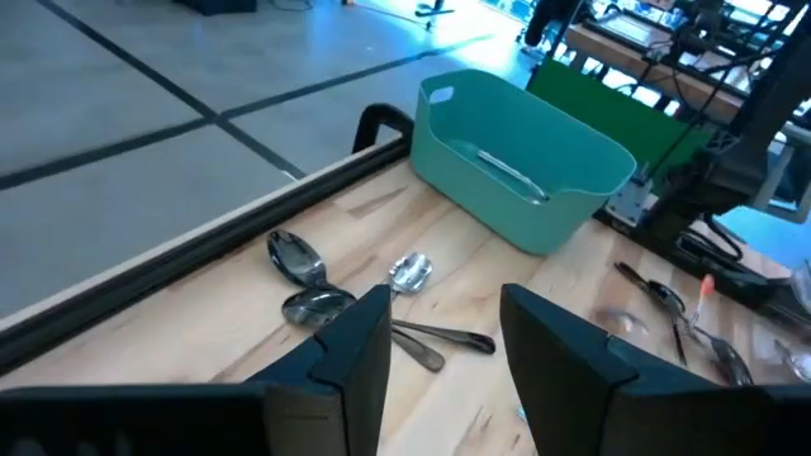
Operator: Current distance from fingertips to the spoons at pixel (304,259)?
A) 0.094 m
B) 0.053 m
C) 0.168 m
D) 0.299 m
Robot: D)
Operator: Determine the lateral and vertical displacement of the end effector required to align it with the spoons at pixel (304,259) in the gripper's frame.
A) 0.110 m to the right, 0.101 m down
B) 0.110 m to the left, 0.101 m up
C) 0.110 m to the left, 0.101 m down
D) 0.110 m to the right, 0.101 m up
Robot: C)
